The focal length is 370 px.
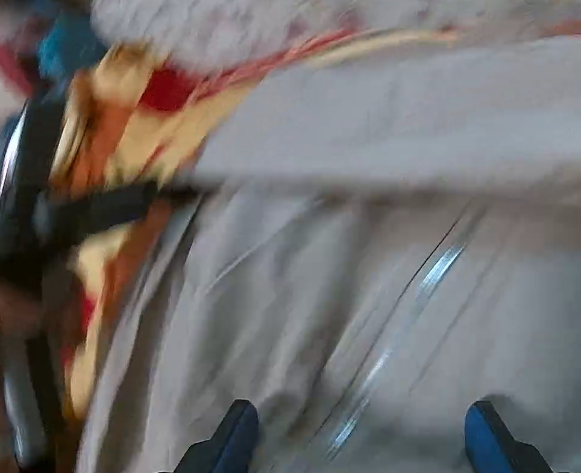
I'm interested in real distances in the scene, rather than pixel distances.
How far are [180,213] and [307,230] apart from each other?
4.44 inches

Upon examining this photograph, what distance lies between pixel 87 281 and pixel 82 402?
0.128 meters

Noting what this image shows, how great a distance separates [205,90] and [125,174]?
6.82 inches

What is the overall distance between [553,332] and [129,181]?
0.813 feet

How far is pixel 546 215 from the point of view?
13.1cm

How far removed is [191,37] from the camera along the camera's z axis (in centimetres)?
56.2

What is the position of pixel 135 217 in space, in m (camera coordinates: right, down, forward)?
(-0.105, -0.017, 0.237)

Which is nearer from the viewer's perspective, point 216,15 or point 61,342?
point 61,342

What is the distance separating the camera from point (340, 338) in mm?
145

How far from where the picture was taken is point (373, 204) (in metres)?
0.176

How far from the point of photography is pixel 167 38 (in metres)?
0.606

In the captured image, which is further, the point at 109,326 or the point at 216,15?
the point at 216,15

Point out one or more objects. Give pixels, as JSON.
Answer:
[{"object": "zipper", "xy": [392, 318]}]

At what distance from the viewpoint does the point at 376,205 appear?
175mm

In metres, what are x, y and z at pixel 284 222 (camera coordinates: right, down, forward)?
(-0.003, -0.007, 0.189)

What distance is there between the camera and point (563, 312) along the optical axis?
0.105 m

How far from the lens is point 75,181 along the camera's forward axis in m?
0.525

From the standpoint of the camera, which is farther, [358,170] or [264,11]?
[264,11]
